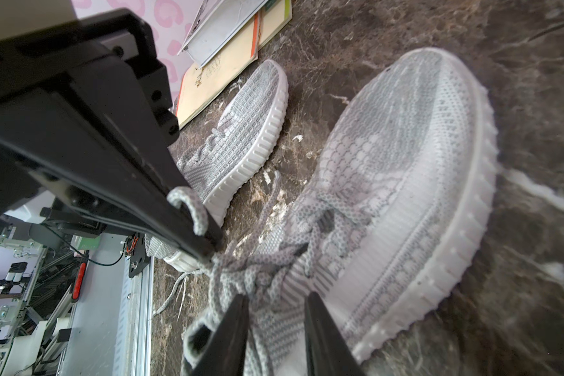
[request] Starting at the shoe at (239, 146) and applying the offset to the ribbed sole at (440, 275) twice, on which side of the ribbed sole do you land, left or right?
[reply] right
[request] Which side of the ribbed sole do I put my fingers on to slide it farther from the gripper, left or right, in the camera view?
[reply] left
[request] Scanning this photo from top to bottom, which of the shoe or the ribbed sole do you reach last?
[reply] the ribbed sole
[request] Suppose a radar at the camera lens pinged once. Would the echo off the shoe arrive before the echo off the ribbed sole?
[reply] no
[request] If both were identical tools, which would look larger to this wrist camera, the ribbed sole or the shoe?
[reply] the ribbed sole
